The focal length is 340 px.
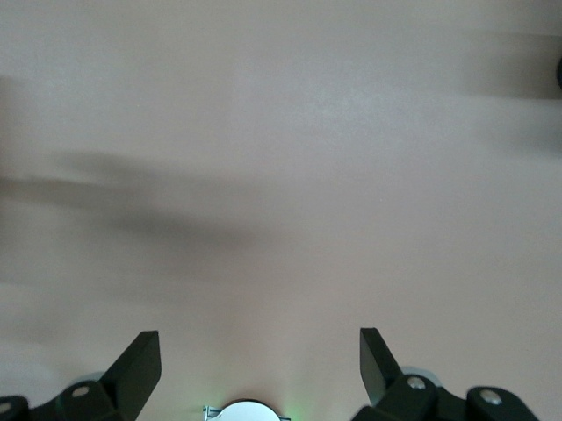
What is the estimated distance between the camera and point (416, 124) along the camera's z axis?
581 mm

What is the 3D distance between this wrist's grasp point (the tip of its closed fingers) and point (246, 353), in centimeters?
57.7

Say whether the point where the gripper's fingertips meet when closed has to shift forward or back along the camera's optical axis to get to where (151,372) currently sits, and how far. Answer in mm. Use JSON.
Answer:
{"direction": "back", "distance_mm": 23}

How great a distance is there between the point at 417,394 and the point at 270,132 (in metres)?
0.53

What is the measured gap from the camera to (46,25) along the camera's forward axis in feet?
1.83

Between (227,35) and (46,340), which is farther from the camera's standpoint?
(46,340)

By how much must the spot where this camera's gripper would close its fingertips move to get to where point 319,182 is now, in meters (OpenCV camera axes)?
(0.075, -0.112, 0.444)

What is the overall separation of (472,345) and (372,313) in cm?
21.7

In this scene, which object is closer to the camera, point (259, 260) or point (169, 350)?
point (259, 260)

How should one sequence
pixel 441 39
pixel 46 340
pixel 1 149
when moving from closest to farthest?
pixel 441 39
pixel 1 149
pixel 46 340

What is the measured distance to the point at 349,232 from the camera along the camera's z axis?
62.8cm

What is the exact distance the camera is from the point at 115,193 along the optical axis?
0.62 m

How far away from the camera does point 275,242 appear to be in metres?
0.64

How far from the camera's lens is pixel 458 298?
2.143 feet

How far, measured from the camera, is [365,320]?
2.192ft

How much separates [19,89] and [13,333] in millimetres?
483

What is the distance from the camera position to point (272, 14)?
54.6 cm

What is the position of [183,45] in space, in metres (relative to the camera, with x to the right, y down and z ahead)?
(-0.165, -0.277, 0.560)

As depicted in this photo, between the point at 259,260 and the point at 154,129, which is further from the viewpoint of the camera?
the point at 259,260

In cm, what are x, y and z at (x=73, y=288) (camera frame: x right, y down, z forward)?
(-41.4, 15.2, 66.5)

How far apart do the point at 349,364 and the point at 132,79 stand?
67.5cm

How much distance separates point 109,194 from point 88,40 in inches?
10.24

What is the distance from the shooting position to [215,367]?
0.70 metres

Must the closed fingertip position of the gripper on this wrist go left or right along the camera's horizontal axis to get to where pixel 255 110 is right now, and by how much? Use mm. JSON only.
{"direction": "left", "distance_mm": 37}

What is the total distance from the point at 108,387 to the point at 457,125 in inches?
24.60

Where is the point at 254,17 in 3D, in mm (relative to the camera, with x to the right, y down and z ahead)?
(-47, -317, 548)

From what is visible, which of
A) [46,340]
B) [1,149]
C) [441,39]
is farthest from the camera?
[46,340]
